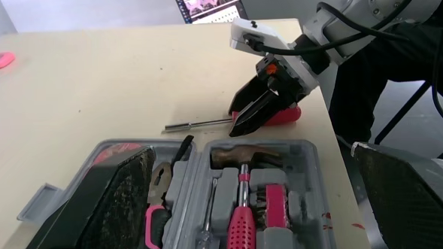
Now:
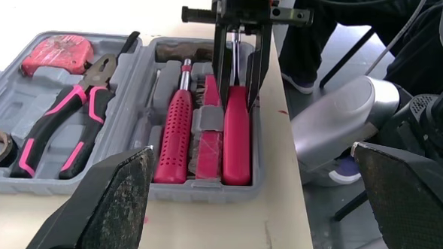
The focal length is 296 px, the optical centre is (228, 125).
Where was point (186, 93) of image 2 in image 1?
[246, 211]
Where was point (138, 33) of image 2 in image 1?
[191, 137]
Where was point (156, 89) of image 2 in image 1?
[214, 205]
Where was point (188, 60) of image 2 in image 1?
[245, 166]
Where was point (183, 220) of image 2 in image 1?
out of view
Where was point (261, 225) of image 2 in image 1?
out of view
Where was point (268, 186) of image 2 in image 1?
out of view
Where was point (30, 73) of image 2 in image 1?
hidden
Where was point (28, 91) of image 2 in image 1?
hidden
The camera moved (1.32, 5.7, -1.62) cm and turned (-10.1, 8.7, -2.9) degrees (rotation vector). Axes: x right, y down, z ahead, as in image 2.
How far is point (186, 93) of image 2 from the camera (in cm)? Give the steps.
In image 1: (246, 211)
Lens distortion: small
Without the rotation = (246, 211) rotated by (10.1, -8.7, 2.9) degrees = (198, 156)
Disparity in y = 156 − 93 = 63 px
Pixels from centre = 156 − 125 = 31 px
Depth = (focal length × move down − pixels from centre × move ahead) / disparity = (296 × 5.7 − 31 × (-1.62)) / 63 = (1687.2 − (-50.22)) / 63 = 1737.42 / 63 = 27.6 cm
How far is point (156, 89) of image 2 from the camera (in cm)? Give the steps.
In image 1: (214, 205)
Lens distortion: small
Without the rotation = (214, 205) rotated by (10.1, -8.7, 2.9) degrees = (167, 150)
Disparity in y = 150 − 89 = 61 px
Pixels from centre = 150 − 125 = 25 px
Depth = (focal length × move down − pixels from centre × move ahead) / disparity = (296 × 5.7 − 25 × (-1.62)) / 61 = (1687.2 − (-40.5)) / 61 = 1727.7 / 61 = 28.3 cm
